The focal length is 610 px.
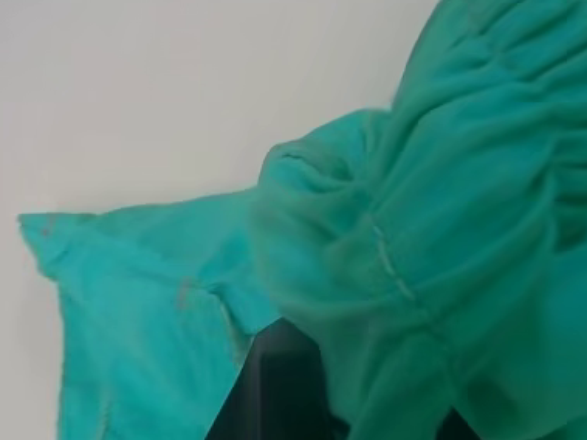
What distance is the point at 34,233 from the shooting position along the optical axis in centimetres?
26.9

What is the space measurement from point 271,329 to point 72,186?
0.269 m

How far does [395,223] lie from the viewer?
0.067 meters

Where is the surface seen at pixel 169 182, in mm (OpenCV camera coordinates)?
(-57, -17, 282)

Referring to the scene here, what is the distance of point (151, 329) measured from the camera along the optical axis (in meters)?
0.194

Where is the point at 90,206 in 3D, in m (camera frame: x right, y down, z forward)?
(-0.099, -0.006, 0.297)

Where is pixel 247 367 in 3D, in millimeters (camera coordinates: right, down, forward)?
(-5, 16, 66)

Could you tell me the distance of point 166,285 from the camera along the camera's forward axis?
0.198 meters

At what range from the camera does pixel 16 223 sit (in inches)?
12.51

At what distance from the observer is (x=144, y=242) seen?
222 millimetres

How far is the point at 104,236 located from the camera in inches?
9.23

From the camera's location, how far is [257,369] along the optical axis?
65mm

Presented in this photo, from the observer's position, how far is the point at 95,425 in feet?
0.694

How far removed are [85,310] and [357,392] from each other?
0.608 ft
